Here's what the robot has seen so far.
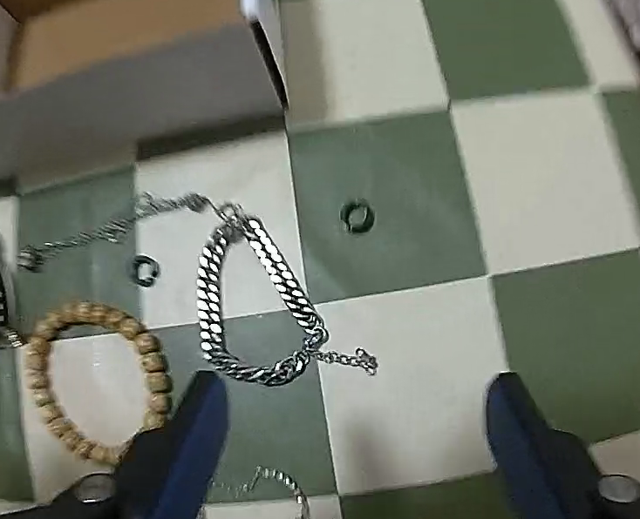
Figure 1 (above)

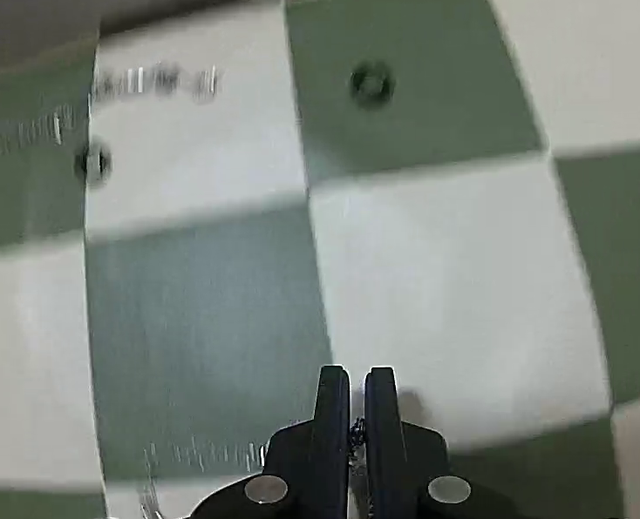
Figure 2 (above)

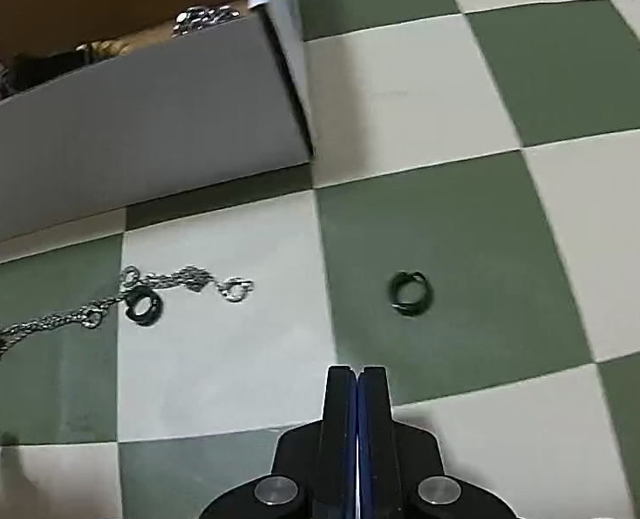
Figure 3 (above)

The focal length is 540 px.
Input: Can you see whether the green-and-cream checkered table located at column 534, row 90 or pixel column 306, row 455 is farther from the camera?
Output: The green-and-cream checkered table located at column 534, row 90 is further.
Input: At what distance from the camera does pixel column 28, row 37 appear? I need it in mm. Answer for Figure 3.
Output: That's 249 mm.
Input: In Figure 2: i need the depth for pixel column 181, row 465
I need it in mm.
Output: It's about 155 mm away.
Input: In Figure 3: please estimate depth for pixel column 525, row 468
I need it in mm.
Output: 137 mm.
